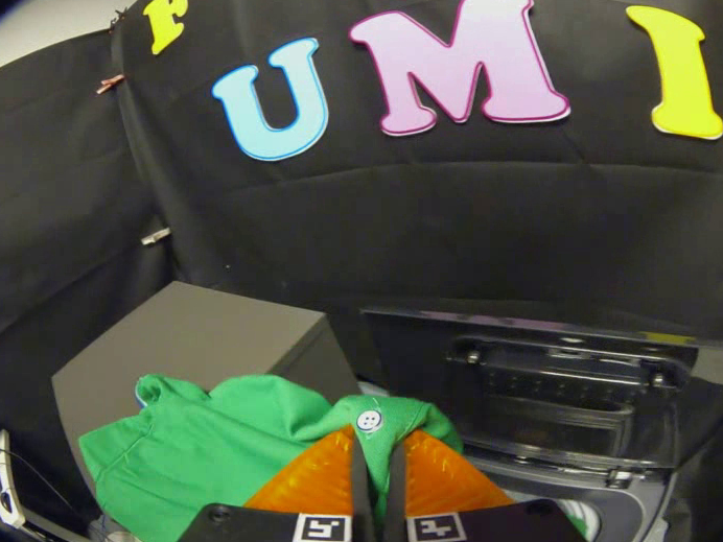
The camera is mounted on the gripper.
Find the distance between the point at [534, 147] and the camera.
51.2 cm

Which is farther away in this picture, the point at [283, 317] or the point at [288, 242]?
the point at [288, 242]

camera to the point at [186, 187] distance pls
91.4 cm

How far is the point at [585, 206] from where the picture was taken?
52.7 cm

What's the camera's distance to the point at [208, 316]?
40.5 cm

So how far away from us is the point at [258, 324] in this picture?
36.7 cm

